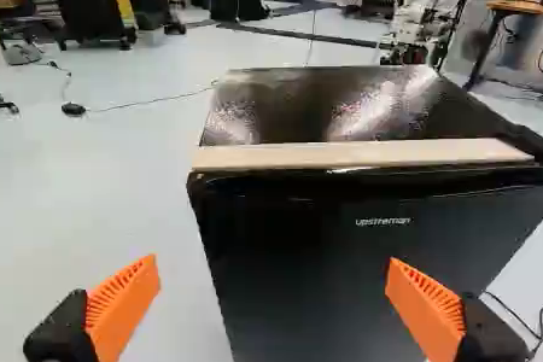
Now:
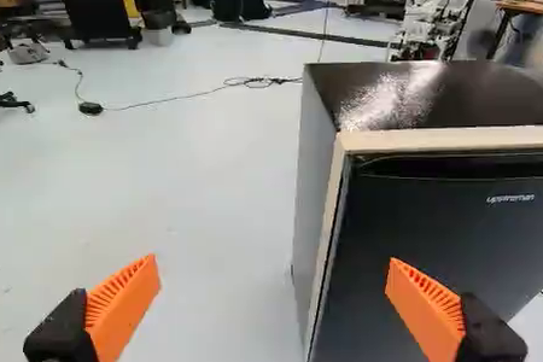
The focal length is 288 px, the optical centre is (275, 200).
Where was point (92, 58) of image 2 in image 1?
[84, 59]
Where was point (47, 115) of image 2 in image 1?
[32, 116]
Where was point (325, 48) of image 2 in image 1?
[314, 49]
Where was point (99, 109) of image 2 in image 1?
[81, 110]
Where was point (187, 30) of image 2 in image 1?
[182, 31]
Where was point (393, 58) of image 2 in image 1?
[382, 60]
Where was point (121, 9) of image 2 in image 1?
[114, 10]
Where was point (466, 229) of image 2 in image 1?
[344, 253]
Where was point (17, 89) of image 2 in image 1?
[4, 90]
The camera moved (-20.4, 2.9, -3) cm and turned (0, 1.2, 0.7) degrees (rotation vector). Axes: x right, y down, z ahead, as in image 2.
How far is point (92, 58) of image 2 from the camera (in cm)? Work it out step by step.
In image 1: (84, 59)
Lens distortion: small
With the camera's turn undone = (84, 59) rotated by (0, -1.2, -0.7) degrees = (73, 59)
Parallax in x = 73 - 92 = -19 px
Pixels from centre = 73 - 275 = -202 px
Depth = (focal length · move right - pixels from centre · move ahead) / parallax = (288 · (-20.4) - (-202) · (-3)) / (-19) = (-5875.2 - 606) / (-19) = -6481.2 / (-19) = 341.1 cm
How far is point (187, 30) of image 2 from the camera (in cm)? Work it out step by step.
In image 1: (182, 31)
Lens distortion: small
With the camera's turn undone = (182, 31) rotated by (0, -1.2, -0.7) degrees = (173, 31)
Parallax in x = 173 - 187 = -14 px
Pixels from centre = 173 - 275 = -102 px
Depth = (focal length · move right - pixels from centre · move ahead) / parallax = (288 · (-20.4) - (-102) · (-3)) / (-14) = (-5875.2 - 306) / (-14) = -6181.2 / (-14) = 441.5 cm
